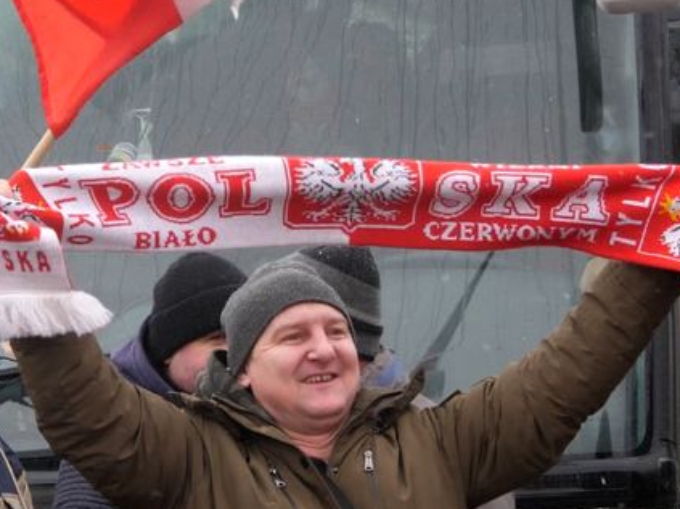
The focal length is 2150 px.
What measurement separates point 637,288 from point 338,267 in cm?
102

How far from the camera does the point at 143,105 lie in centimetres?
549

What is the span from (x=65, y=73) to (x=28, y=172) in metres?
0.49

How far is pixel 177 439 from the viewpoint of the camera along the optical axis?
3.55 metres

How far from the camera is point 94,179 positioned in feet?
11.7

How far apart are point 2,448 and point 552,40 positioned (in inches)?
69.3

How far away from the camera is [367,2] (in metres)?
5.51

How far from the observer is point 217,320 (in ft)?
14.2

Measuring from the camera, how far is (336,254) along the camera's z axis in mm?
4561

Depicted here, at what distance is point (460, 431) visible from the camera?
3.71 m

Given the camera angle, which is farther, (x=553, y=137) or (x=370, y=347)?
(x=553, y=137)

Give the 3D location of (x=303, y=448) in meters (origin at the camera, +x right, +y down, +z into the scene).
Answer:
(-0.06, 0.33, 3.66)

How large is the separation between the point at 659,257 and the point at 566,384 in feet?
0.88

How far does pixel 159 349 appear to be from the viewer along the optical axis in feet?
14.3

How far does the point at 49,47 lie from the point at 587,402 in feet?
3.85

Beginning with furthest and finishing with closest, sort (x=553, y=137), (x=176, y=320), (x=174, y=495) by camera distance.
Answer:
(x=553, y=137) > (x=176, y=320) > (x=174, y=495)

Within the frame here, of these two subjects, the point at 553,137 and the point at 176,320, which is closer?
the point at 176,320

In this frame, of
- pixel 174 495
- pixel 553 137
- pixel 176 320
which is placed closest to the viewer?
pixel 174 495

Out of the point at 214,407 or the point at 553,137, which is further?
the point at 553,137

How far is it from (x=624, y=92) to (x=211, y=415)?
6.84ft

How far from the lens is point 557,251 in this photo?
526 cm

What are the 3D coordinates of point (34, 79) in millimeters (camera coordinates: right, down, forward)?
(-790, -455, 5540)

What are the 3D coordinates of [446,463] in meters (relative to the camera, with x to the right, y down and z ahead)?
(0.18, 0.36, 3.69)
